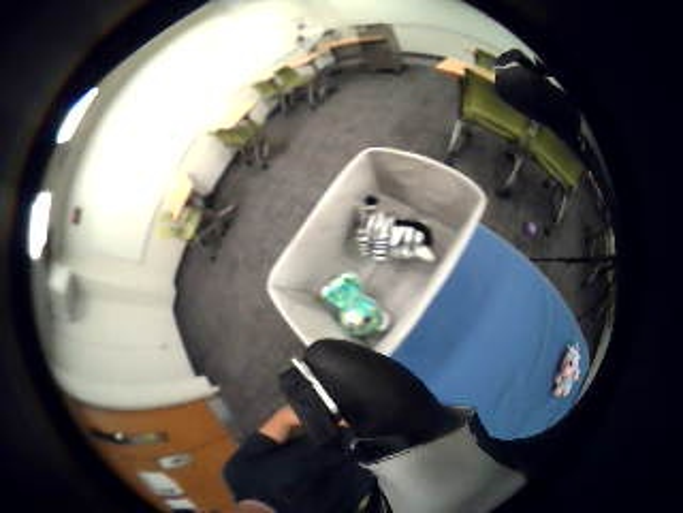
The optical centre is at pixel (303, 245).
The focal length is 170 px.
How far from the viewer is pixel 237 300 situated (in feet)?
5.299

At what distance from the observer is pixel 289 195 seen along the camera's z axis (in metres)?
1.652

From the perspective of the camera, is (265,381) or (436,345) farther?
(265,381)

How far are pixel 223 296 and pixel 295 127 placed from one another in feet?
7.871

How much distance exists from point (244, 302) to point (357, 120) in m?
2.348

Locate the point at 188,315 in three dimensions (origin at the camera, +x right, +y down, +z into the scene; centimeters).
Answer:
(-170.2, 104.3, 203.1)

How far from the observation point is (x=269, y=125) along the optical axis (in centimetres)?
234.7

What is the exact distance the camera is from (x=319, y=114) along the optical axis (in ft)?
6.208

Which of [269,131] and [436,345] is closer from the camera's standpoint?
[436,345]

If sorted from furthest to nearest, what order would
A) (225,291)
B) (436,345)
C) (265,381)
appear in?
(225,291)
(265,381)
(436,345)

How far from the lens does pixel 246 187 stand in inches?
81.25

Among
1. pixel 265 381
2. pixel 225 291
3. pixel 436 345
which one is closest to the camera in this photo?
pixel 436 345

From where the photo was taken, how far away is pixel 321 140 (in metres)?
1.699

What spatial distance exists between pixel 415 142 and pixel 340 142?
756 millimetres

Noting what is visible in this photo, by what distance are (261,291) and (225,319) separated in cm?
63.9

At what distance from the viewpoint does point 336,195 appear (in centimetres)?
36.9

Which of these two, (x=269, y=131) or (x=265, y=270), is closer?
(x=265, y=270)

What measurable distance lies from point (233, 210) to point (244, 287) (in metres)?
1.041

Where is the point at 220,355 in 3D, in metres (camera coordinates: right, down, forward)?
(-0.954, 1.283, 1.559)

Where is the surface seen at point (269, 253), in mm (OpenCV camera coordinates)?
(-317, 75, 1562)

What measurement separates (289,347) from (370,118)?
2446 mm

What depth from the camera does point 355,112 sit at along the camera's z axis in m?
1.614

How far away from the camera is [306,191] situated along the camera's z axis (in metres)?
1.564
